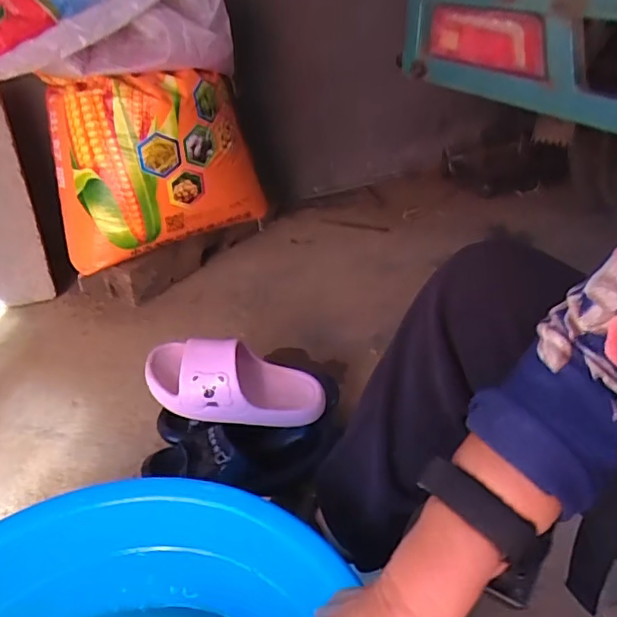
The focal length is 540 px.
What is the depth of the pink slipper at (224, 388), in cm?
74.5
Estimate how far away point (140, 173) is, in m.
0.968
